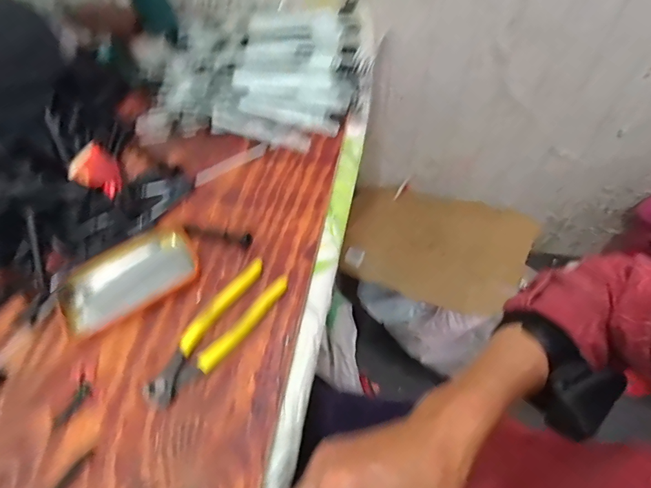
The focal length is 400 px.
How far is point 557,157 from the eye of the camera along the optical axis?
39.83 inches

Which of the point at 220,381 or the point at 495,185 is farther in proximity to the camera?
the point at 495,185

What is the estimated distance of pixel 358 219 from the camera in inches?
39.16

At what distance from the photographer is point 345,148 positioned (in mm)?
564

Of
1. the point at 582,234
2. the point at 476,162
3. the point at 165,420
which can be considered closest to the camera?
the point at 165,420

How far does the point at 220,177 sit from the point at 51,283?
0.224m

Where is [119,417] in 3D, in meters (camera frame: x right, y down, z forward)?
(-0.190, 0.160, 0.372)

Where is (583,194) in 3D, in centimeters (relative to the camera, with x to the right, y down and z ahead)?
(70.2, -13.4, 109.8)

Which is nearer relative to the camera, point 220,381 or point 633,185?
point 220,381

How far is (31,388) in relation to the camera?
0.389 m

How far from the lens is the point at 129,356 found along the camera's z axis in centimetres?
40.3

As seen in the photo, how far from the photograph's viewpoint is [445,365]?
3.377ft

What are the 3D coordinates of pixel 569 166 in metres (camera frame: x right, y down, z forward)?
(0.623, -0.197, 1.031)

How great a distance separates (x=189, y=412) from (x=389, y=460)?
8.54 inches

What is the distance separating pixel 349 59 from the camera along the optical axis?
63.0 centimetres

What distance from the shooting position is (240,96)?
0.588 meters

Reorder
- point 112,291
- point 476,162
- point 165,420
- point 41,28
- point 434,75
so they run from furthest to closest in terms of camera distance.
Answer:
point 476,162
point 434,75
point 41,28
point 112,291
point 165,420

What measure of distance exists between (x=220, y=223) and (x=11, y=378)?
0.256 meters

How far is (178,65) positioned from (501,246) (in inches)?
28.40

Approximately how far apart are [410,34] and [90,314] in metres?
0.705

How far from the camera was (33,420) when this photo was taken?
0.373 m

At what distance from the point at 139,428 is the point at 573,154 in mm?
1083

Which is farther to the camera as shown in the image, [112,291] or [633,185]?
[633,185]
